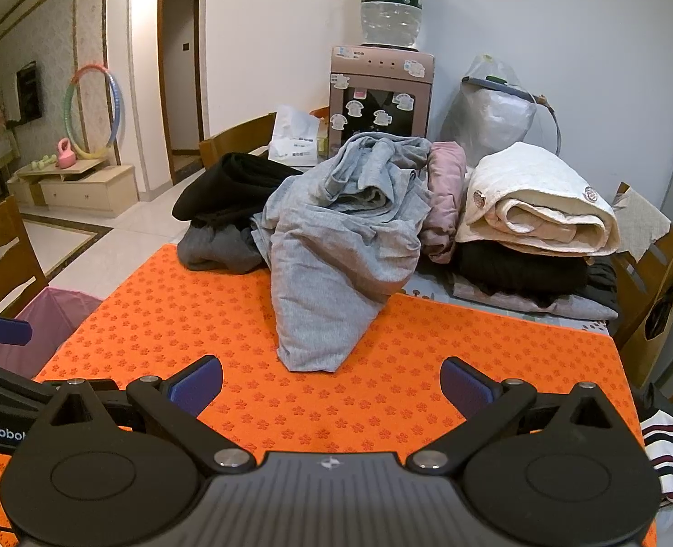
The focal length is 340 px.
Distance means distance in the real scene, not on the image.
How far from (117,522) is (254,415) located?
303 millimetres

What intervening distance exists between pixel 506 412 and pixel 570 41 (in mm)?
1206

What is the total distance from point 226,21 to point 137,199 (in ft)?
6.998

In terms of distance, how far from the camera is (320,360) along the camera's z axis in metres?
0.356

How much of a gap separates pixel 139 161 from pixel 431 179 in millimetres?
2751

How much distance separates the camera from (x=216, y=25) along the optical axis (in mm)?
937

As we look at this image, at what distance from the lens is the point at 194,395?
0.328 ft

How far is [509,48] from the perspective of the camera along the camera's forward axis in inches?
29.71

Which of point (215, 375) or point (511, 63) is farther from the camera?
point (511, 63)

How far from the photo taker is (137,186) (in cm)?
250.5

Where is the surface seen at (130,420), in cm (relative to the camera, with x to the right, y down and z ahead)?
(-5.7, 4.0, 7.4)

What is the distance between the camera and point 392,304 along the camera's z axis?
45.5cm

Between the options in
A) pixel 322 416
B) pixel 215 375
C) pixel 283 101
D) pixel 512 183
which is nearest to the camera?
pixel 215 375

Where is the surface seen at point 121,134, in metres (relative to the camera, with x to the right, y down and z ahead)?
(-1.820, -1.190, 2.251)

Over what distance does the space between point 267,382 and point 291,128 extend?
75.9cm

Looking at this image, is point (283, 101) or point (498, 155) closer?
point (498, 155)

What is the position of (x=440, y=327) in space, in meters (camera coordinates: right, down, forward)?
(0.137, 0.071, 0.425)

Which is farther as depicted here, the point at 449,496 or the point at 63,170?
the point at 63,170

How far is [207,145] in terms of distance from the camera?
2.312 feet

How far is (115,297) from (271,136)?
71.9 cm

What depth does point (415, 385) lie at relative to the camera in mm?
353

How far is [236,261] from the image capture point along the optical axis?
0.473 meters

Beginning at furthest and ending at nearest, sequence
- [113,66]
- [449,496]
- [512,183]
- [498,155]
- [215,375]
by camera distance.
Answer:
[113,66] > [498,155] > [512,183] > [215,375] > [449,496]
